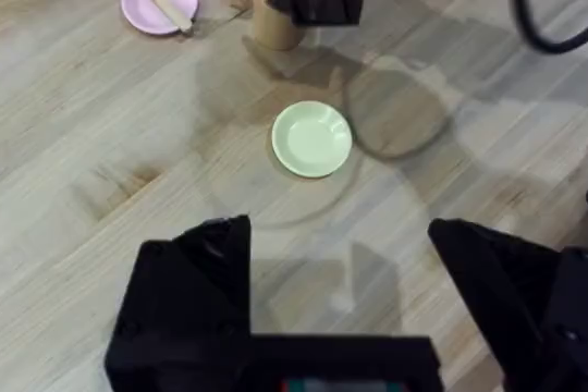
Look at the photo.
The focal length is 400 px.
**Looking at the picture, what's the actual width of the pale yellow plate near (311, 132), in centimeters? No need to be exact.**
8 centimeters

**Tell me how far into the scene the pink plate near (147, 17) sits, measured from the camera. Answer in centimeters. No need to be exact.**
42 centimeters

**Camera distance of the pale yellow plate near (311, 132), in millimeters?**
400 millimeters

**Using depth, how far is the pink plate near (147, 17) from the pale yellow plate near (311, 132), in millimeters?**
212 millimeters

